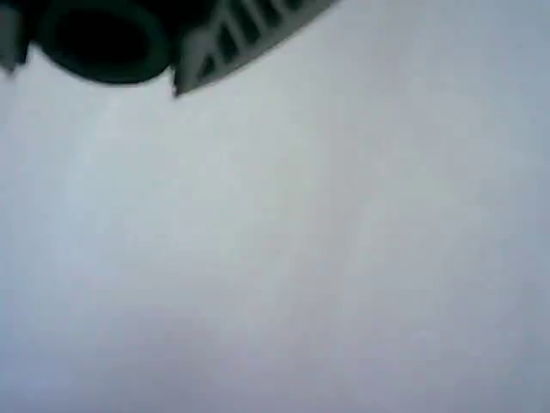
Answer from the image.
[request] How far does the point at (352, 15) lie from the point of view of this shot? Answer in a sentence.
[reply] The camera is separated from the point at (352, 15) by 0.191 meters.
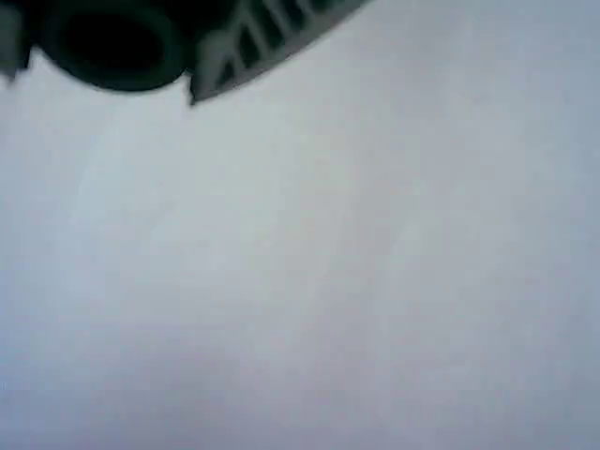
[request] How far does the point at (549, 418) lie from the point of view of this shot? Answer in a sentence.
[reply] The camera is separated from the point at (549, 418) by 0.243 meters.
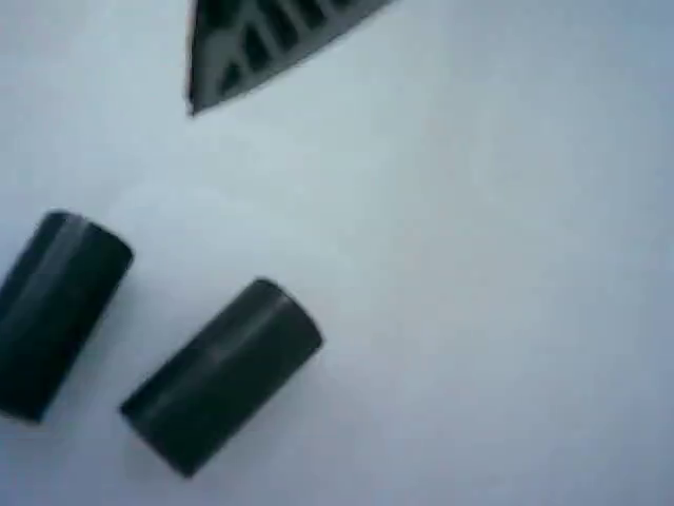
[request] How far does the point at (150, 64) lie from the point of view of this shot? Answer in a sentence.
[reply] The camera is separated from the point at (150, 64) by 0.209 meters.
